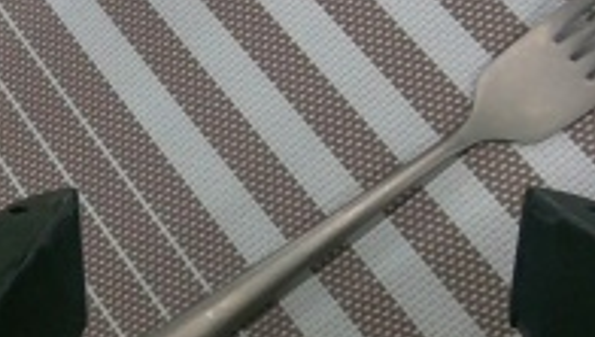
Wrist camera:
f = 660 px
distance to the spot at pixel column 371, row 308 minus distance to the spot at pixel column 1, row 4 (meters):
-0.03
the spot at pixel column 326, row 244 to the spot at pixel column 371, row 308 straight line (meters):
0.02
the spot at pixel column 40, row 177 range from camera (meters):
0.18
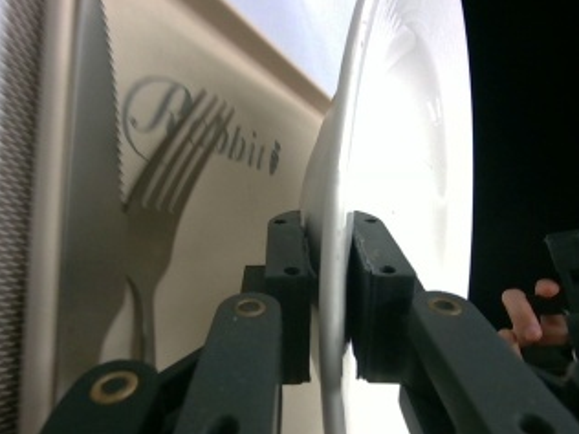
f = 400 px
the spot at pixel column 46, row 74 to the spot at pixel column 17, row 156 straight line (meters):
0.02
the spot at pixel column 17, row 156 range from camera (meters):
0.10
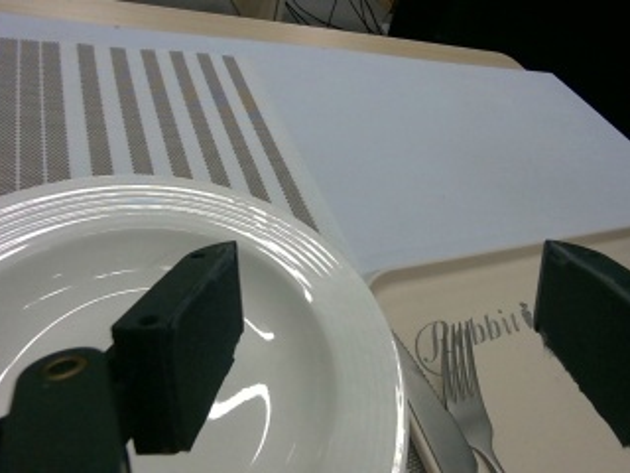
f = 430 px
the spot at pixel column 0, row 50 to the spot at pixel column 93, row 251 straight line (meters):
0.22
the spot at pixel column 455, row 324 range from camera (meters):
0.26
